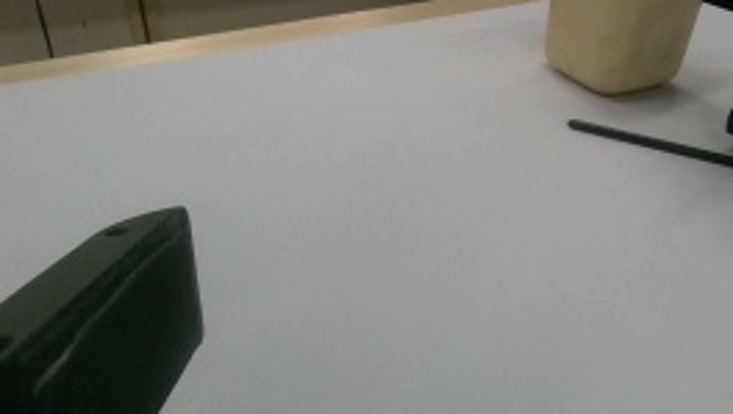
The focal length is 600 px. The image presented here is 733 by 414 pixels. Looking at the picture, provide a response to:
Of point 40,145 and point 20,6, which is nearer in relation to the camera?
point 40,145

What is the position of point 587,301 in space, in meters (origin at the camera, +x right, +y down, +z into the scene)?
(0.092, 0.039, 0.244)

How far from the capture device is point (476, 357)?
0.221 m

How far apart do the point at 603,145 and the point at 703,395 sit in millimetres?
182

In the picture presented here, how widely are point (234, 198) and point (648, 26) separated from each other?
0.282 metres

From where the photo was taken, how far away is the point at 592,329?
231 millimetres

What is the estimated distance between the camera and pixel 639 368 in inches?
8.48

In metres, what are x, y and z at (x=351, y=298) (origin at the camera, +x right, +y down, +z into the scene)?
(-0.005, 0.037, 0.247)

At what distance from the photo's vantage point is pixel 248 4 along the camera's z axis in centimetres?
158.9

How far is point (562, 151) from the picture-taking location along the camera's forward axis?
0.347 metres

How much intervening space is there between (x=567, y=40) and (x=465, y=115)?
103 mm

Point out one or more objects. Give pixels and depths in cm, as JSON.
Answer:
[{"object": "brush", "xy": [703, 154], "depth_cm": 34.0}]

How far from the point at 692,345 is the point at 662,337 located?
0.038 ft

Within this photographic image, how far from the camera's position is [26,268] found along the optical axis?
26.2 cm

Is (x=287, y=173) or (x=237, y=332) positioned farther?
(x=287, y=173)

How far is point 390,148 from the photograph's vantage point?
34.6cm

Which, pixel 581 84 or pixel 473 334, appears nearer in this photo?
pixel 473 334

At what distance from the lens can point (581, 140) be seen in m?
0.357
